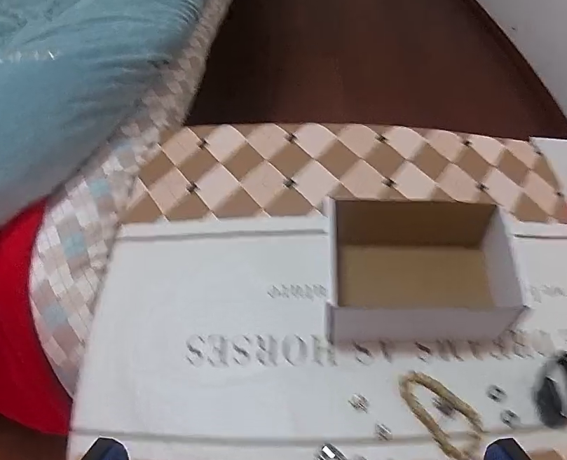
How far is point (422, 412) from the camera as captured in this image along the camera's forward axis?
0.344 meters

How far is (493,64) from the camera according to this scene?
1548 millimetres

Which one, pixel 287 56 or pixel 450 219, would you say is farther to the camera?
pixel 287 56

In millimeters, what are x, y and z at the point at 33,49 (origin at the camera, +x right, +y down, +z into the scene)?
(-344, -270, 491)

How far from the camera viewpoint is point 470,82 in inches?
57.20

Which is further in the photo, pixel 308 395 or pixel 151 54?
pixel 151 54

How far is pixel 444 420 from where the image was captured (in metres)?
0.338

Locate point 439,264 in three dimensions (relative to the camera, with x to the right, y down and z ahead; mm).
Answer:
(166, 33, 438)

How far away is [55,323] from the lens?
16.82 inches

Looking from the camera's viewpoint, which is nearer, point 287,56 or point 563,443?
point 563,443

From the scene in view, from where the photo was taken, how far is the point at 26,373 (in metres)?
0.457

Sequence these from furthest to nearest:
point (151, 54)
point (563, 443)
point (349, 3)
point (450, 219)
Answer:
point (349, 3) > point (151, 54) > point (450, 219) > point (563, 443)

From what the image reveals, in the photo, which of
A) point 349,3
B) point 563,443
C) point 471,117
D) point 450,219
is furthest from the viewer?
point 349,3

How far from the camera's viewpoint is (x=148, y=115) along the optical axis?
0.644 meters

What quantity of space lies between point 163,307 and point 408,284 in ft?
0.835

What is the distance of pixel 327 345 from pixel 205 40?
2.402 feet

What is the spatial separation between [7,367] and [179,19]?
23.62 inches

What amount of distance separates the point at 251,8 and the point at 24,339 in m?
1.945

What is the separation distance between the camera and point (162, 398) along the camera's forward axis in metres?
0.371

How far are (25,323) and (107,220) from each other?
163 mm

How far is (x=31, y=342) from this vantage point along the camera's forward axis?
42.7 cm

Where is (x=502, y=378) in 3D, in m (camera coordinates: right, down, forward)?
(0.211, 0.135, 0.357)

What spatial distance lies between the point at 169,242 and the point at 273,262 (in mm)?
125
